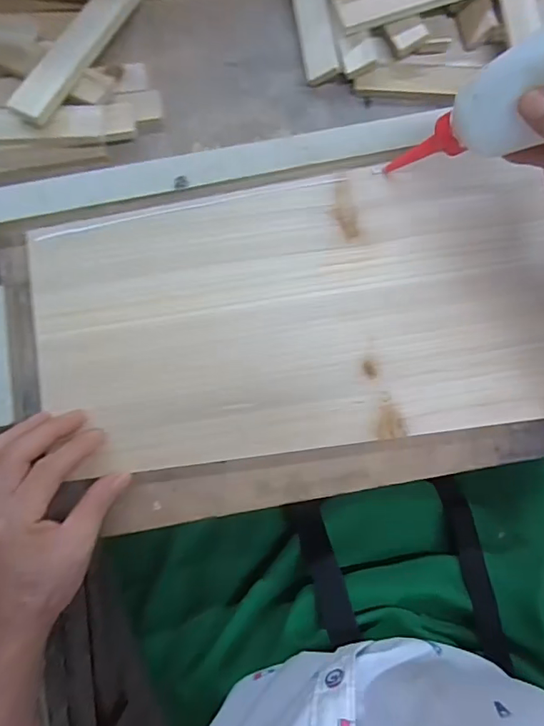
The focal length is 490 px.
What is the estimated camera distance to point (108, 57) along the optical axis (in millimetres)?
422

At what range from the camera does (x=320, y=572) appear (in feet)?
1.34

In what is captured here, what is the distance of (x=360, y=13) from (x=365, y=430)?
345 mm

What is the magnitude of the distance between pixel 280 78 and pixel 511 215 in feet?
0.77

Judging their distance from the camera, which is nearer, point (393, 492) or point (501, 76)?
point (501, 76)

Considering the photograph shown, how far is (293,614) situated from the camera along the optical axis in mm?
397

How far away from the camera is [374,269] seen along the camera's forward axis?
1.256ft

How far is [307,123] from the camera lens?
425mm

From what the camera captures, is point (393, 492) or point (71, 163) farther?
point (393, 492)

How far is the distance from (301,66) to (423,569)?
0.46 meters

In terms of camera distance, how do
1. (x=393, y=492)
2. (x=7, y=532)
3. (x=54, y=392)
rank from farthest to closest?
(x=393, y=492), (x=54, y=392), (x=7, y=532)

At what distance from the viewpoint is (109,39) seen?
419mm

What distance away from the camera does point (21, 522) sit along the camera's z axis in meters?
0.33

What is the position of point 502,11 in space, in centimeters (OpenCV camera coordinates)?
(19.7, -29.9, 39.6)

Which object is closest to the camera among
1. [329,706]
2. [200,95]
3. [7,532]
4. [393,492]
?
[329,706]

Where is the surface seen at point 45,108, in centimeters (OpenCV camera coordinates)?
(-17.0, -19.3, 38.8)

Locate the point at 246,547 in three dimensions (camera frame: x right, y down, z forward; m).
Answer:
(-0.021, 0.166, 0.450)

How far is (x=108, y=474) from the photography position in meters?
0.37

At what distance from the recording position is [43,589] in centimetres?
33.3

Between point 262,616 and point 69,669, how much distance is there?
0.58 metres

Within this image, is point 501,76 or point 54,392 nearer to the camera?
point 501,76

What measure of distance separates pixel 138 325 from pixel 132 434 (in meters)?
0.08

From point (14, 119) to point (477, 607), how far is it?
1.763ft
